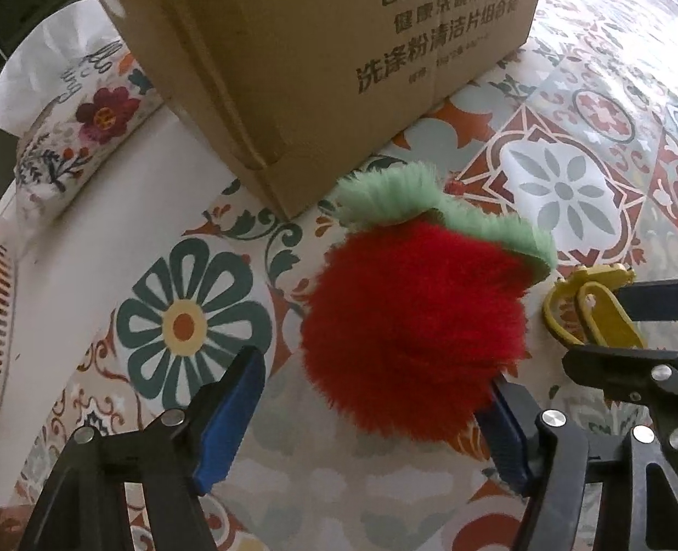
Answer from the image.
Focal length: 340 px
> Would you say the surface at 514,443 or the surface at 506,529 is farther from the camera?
surface at 506,529
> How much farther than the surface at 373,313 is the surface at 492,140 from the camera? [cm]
7.8
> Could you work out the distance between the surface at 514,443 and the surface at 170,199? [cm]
20.7
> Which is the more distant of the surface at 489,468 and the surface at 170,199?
surface at 170,199
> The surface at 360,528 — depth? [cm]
11.5
